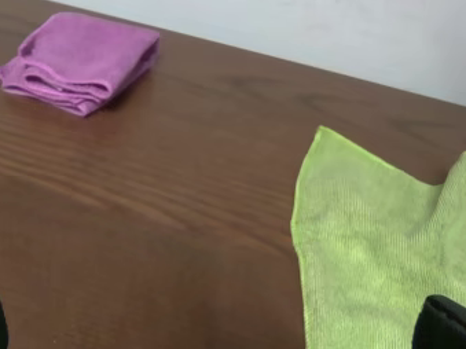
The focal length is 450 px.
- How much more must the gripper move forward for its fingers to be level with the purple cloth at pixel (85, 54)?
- 37.3 centimeters
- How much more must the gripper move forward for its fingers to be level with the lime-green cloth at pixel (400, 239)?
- 23.2 centimeters
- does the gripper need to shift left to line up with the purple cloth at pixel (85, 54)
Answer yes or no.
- yes
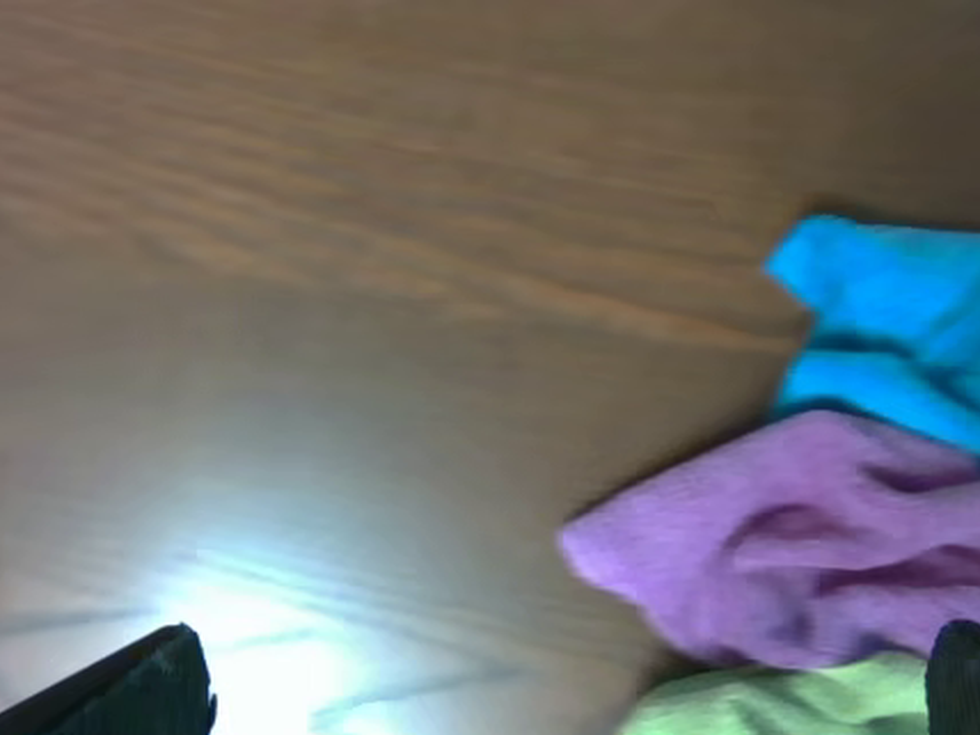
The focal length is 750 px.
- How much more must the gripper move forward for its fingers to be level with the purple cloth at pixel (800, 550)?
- 21.6 centimeters
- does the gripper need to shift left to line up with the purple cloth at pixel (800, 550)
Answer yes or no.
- no
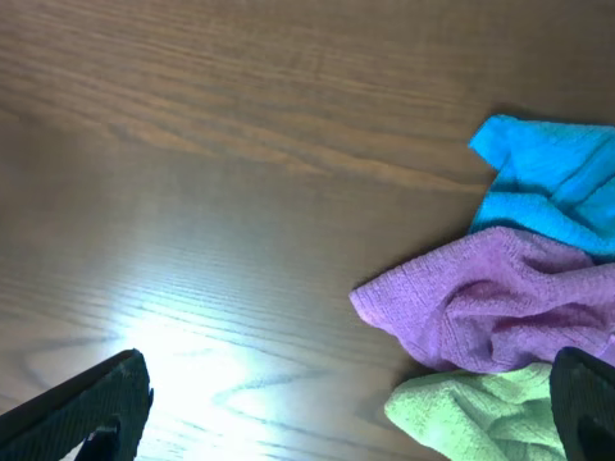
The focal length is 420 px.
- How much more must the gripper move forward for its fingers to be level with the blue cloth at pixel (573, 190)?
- 27.4 centimeters
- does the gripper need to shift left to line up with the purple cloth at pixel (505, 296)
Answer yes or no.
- no
